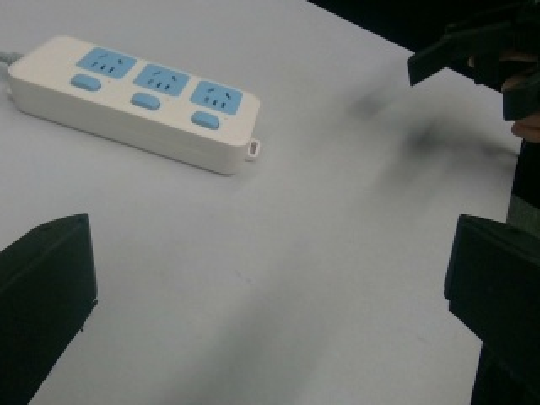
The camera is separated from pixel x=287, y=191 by 27 centimeters.
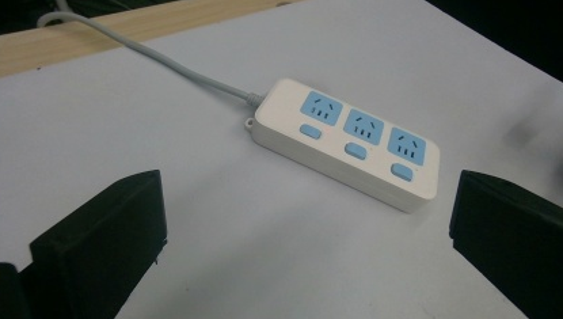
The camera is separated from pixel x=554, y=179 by 32 centimeters.
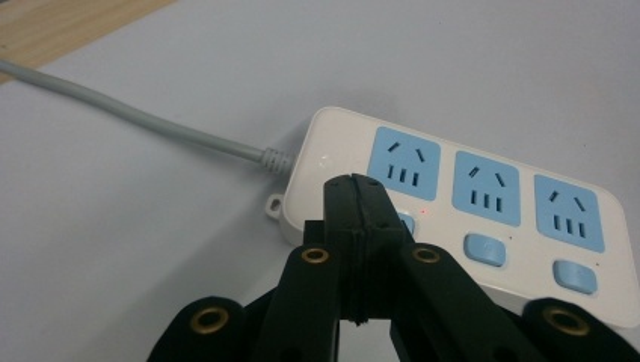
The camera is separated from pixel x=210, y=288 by 15 centimeters.
